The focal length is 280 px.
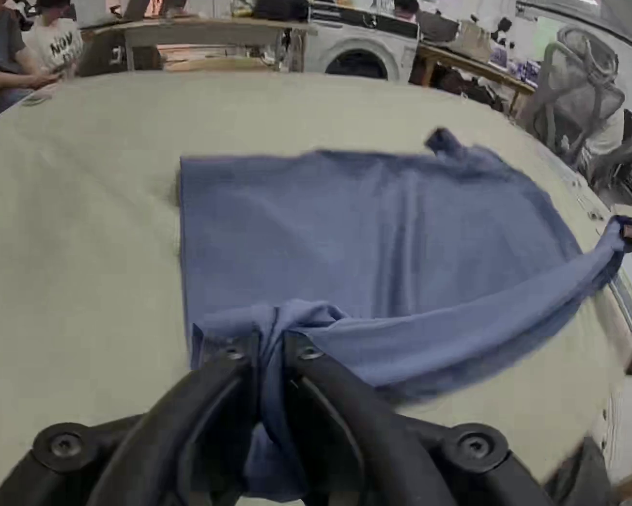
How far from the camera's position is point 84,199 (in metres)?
0.251

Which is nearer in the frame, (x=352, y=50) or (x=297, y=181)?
(x=297, y=181)

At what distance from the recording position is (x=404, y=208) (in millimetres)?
307

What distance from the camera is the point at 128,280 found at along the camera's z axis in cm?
20.8

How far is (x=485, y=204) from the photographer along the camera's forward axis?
0.358 metres

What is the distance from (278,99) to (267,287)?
539 millimetres

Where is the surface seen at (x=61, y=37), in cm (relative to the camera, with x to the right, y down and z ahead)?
(-144.8, -122.9, 75.4)

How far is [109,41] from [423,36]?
1730mm

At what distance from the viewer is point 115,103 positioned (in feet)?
1.520

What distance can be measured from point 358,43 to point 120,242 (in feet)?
4.442

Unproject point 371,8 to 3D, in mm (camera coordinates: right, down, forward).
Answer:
(346, -1189, 1003)

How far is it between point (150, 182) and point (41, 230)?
0.153m

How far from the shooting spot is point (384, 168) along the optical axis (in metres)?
0.379

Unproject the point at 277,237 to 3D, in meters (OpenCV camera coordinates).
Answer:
(-0.035, -0.014, 0.249)

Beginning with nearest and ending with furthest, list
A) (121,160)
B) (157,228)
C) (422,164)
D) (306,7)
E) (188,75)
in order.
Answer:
(157,228), (121,160), (422,164), (188,75), (306,7)

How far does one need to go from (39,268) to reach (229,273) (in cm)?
20.5

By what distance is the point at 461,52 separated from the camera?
1127 millimetres

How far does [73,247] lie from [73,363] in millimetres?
129

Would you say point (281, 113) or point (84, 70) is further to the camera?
point (84, 70)

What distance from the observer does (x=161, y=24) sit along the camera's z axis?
66.5cm

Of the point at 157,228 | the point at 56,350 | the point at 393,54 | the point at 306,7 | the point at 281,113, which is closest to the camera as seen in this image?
the point at 56,350

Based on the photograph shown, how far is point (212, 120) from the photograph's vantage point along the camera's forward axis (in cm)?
44.7

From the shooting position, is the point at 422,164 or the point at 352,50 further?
the point at 352,50
